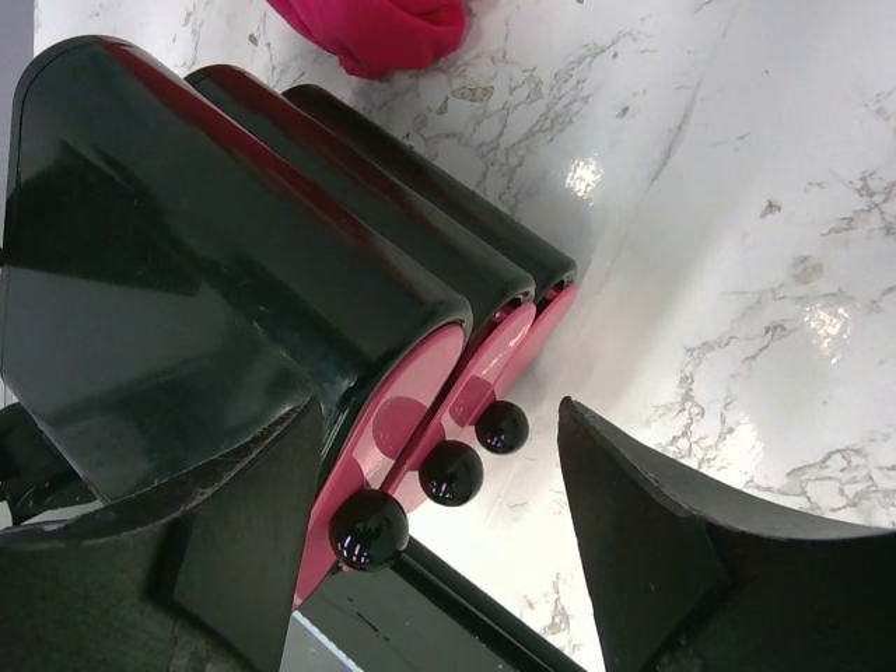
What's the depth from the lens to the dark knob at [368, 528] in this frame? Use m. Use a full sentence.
The dark knob at [368, 528] sits 0.204 m from the camera.
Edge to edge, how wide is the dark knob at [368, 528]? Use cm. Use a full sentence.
The estimated width of the dark knob at [368, 528] is 3.1 cm.
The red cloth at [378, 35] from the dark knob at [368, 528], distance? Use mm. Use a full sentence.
The segment joining the red cloth at [378, 35] and the dark knob at [368, 528] has a length of 239 mm.
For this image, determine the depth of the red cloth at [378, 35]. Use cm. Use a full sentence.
The distance from the camera to the red cloth at [378, 35] is 28.0 cm.
